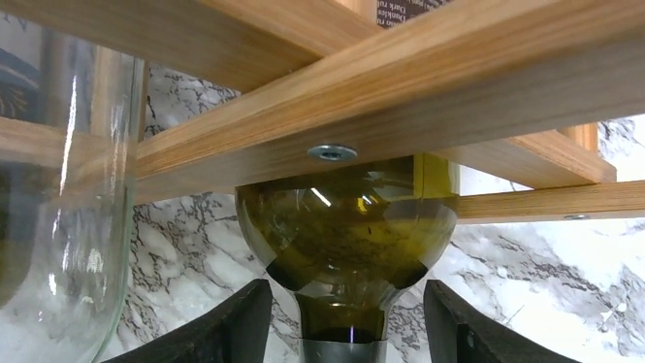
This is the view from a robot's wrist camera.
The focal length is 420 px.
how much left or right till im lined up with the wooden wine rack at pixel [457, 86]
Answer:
1.5 centimeters right or so.
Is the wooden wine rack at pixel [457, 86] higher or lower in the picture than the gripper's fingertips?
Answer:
In the picture, the wooden wine rack at pixel [457, 86] appears higher than the gripper's fingertips.
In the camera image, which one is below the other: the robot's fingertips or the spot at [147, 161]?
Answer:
The robot's fingertips appear below the spot at [147, 161] in the camera image.
